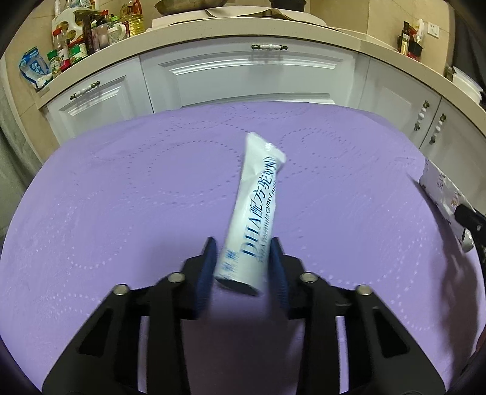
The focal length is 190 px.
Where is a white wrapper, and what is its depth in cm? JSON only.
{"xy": [240, 270], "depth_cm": 10.2}
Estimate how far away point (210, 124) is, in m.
0.247
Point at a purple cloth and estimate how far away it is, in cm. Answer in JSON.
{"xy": [130, 199], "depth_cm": 16.5}
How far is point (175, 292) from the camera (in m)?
0.070
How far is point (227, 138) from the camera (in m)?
0.222
